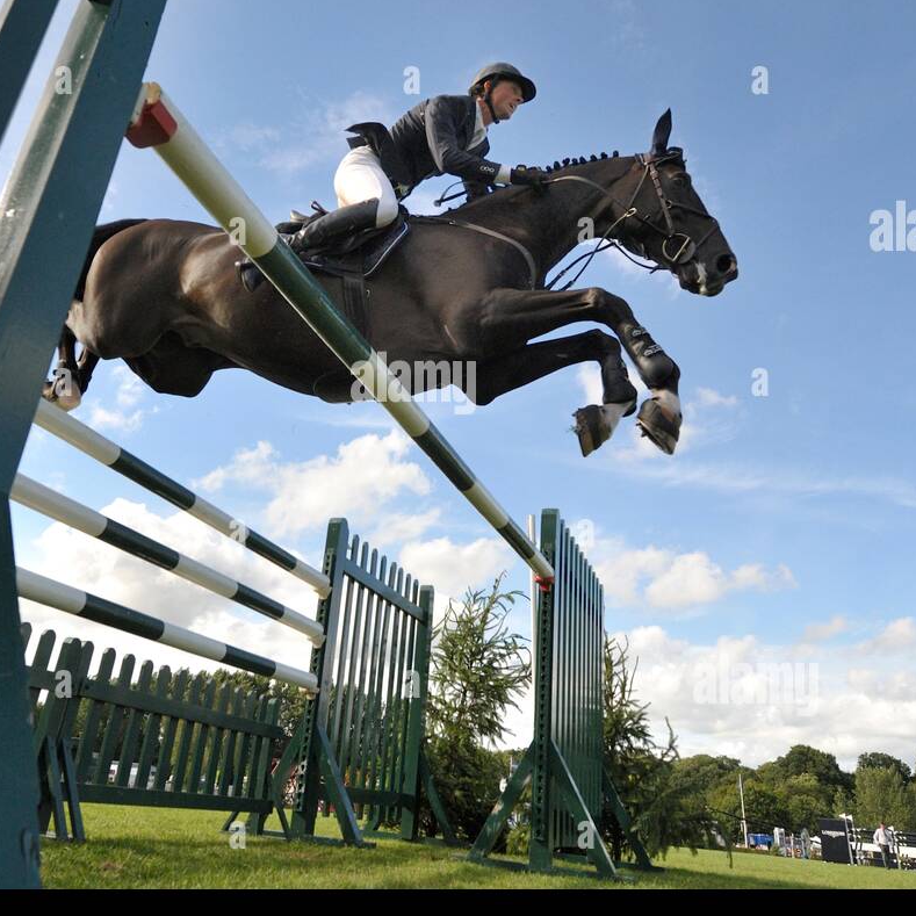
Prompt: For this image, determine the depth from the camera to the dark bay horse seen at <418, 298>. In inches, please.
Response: It's roughly 146.7in from the lens.

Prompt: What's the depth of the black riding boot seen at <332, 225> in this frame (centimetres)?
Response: It's about 354.1cm away.

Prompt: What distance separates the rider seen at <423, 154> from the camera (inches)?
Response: That's 162.6in.

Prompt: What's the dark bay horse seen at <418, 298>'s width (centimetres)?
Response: About 64.5cm, judging by the image.

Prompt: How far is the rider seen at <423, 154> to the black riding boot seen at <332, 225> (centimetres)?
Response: Around 79.2cm.

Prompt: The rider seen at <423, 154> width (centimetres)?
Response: It's about 41.7cm across.

